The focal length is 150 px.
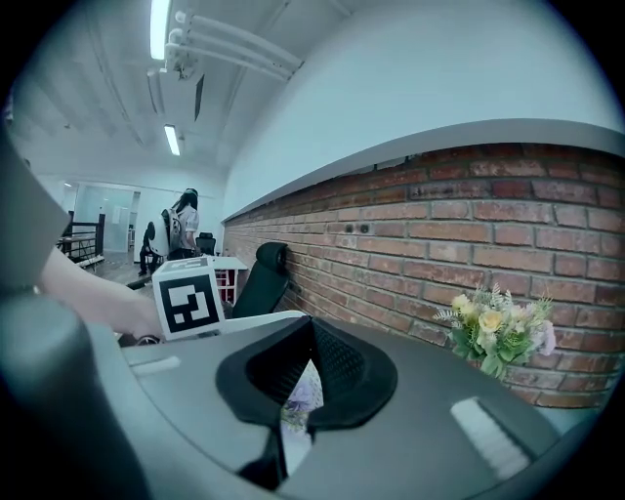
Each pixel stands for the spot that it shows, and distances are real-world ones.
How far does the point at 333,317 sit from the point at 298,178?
2.145 ft

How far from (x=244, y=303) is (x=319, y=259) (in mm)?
640

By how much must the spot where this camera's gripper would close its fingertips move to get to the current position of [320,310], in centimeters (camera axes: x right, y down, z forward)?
(5.0, 25.8, 55.7)

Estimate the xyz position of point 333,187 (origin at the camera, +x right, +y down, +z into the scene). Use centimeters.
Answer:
(10.2, -26.5, 66.2)

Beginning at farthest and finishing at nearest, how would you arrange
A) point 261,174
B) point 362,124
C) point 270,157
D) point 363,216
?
1. point 261,174
2. point 270,157
3. point 363,216
4. point 362,124

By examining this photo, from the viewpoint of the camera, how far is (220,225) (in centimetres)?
347.1

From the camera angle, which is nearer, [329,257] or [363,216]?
[363,216]

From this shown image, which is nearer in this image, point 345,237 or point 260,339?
point 260,339

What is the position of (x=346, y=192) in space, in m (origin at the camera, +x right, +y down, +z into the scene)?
(0.147, -0.220, 0.603)

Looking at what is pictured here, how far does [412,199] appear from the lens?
0.394 meters

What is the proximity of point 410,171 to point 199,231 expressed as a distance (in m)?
4.304

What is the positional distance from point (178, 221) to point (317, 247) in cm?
158.5

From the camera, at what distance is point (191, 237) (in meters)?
1.389

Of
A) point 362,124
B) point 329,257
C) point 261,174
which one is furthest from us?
point 261,174

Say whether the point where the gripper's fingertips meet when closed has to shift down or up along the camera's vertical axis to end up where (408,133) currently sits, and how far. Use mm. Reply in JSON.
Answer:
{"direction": "up", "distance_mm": 330}

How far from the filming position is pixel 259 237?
4.603 ft

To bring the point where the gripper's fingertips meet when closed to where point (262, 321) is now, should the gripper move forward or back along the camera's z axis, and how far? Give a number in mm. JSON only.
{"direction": "forward", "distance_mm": 162}

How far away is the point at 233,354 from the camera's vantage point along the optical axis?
0.055 metres

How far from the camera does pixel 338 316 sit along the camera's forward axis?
58.0 cm

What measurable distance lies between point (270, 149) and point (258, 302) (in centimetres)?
110.9

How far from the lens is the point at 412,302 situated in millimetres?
371

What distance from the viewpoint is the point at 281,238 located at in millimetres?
1022

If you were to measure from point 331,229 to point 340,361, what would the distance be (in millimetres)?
608

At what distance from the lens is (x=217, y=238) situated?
3.462 meters

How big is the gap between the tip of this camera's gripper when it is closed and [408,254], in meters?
0.417

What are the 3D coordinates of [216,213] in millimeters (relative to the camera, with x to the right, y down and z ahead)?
(-2476, -808, 3414)

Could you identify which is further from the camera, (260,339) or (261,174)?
(261,174)
